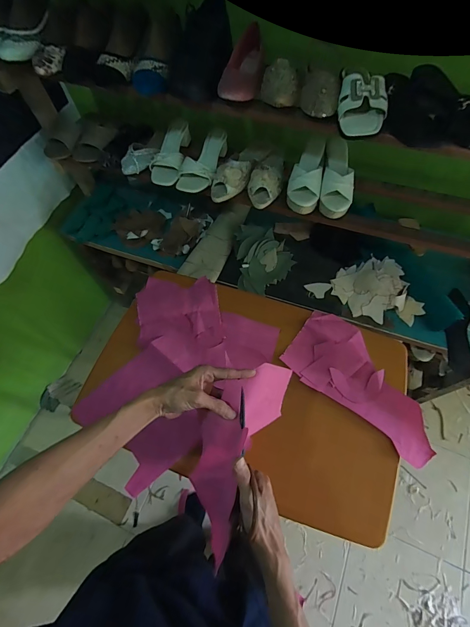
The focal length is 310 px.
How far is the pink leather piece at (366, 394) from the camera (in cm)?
75.3
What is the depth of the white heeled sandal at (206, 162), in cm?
88.3
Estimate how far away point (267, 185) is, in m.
0.804
